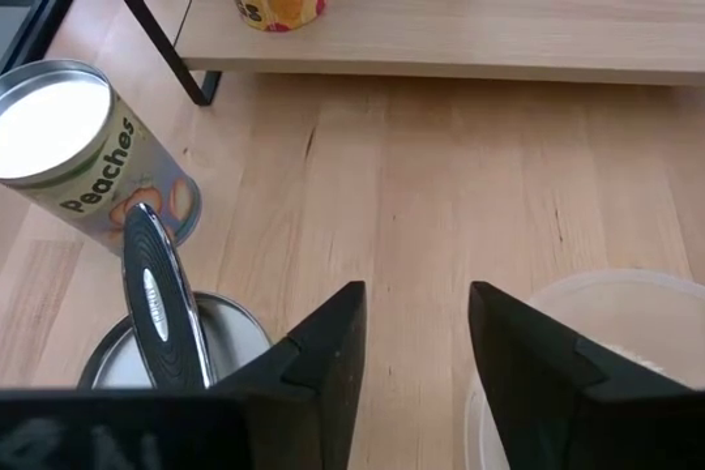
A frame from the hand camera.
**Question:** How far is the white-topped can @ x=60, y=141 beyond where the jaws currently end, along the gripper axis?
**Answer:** Roughly 91mm.

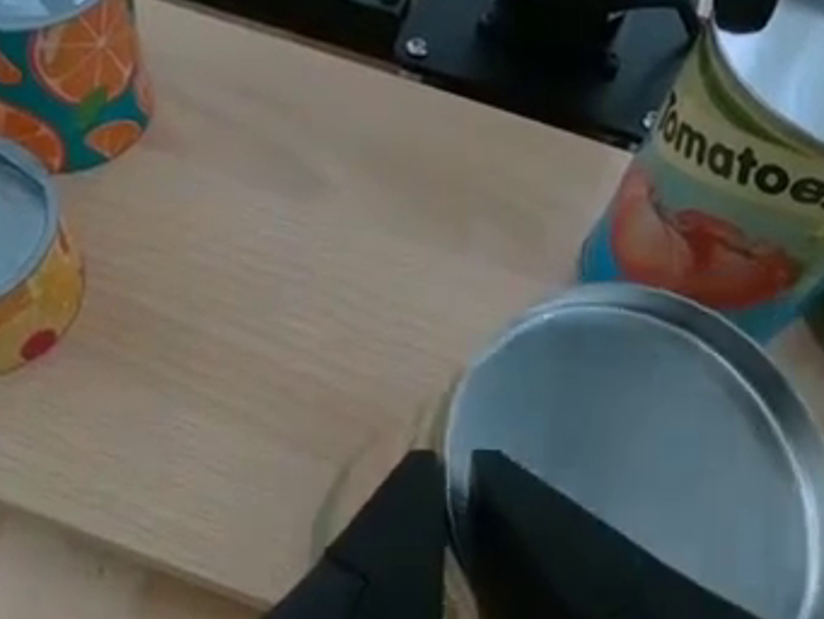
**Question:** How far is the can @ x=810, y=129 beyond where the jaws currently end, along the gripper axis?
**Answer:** Roughly 76mm.

